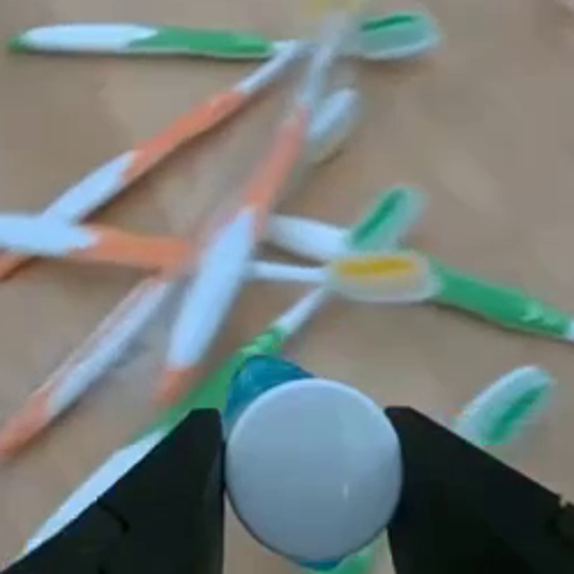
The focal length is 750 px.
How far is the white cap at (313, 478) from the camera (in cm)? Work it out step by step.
True span ≈ 2.3 cm
Opposite edges: (313, 379), (313, 565)
Span in the image = 565 − 379 = 186 px
Distance = focal length × true span ÷ span in the image = 750 × 2.3 ÷ 186 = 9.3 cm
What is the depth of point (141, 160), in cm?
28.3
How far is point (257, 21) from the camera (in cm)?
32.4
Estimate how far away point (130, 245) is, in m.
0.258
